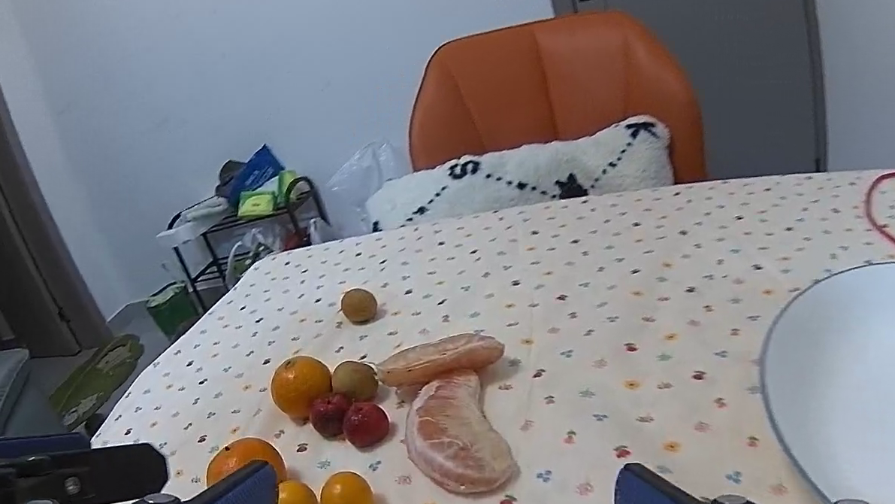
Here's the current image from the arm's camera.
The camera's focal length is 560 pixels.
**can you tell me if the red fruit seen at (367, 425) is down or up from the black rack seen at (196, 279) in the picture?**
Down.

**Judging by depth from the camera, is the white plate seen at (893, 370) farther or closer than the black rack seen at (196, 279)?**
Closer.

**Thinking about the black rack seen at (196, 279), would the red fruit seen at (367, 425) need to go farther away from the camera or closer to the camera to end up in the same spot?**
Farther.

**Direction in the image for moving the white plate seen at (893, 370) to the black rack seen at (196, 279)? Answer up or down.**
Up.

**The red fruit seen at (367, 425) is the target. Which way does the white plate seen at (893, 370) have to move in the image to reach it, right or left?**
Left.

